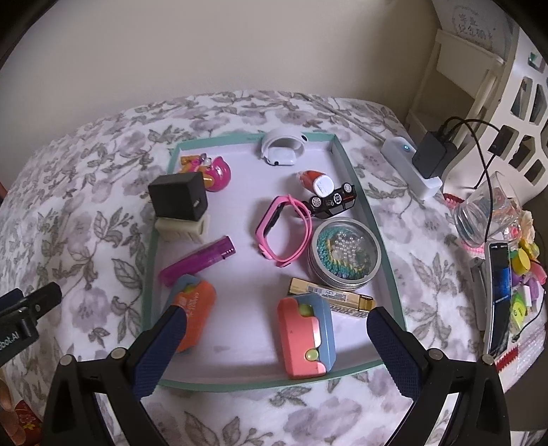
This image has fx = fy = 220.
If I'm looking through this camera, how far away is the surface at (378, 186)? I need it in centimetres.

28.2 cm

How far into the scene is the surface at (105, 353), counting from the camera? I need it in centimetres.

14.8 cm

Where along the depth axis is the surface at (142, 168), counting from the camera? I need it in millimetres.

294 mm

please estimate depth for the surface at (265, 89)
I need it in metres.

0.451 m

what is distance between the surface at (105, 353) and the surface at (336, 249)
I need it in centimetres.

26.8 cm

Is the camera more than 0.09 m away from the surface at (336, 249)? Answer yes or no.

Yes

